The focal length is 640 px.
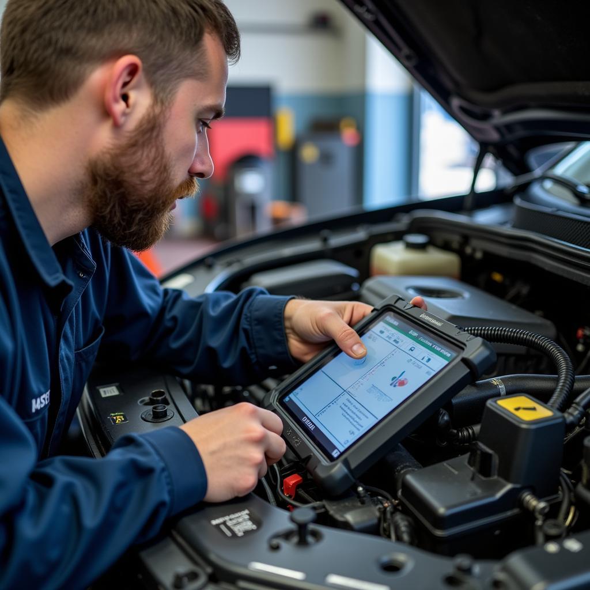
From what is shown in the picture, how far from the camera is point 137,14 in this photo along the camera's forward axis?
83cm

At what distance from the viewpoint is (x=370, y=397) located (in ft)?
2.82

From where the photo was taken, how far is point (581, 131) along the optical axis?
1.34 metres

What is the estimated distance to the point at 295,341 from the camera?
1.10m

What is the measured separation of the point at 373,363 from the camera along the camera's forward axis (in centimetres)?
92

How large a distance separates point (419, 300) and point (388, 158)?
5.27 m

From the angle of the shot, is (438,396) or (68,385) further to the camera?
(68,385)

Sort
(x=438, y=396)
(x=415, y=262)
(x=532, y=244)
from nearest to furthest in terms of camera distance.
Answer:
(x=438, y=396) → (x=532, y=244) → (x=415, y=262)

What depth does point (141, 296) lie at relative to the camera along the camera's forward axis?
1.16m

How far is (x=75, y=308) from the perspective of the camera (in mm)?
1001

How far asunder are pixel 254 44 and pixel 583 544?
6.17 m

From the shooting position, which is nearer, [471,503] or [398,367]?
[471,503]

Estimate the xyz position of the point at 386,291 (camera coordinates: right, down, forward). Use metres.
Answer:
(0.17, -0.01, 1.22)

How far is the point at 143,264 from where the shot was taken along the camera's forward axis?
48.0 inches

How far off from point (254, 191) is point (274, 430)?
4992mm

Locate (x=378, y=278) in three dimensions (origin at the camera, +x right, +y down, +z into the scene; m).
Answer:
(0.17, -0.03, 1.29)

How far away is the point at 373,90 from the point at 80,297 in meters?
5.37

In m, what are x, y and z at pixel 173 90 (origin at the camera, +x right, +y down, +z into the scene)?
(-0.16, -0.27, 0.85)

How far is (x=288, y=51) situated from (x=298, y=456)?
6.00m

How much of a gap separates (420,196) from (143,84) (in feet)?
17.5

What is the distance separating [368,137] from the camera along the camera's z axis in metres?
5.98

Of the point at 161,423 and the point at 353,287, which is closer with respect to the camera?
the point at 161,423

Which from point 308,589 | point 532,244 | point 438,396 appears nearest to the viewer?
point 308,589
